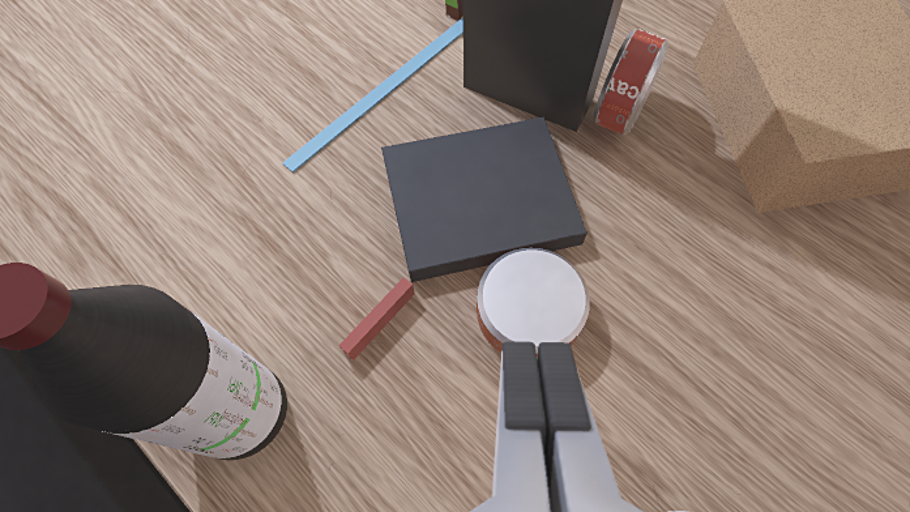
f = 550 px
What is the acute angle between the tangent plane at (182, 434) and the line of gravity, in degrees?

0 degrees

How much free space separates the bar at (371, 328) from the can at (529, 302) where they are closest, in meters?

0.051 m

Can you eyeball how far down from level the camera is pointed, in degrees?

64 degrees

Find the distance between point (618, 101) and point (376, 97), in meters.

0.224 m

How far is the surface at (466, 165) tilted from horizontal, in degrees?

0 degrees

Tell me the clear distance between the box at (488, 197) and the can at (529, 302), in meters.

0.005 m

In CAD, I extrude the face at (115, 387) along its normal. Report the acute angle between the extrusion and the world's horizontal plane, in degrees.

26 degrees

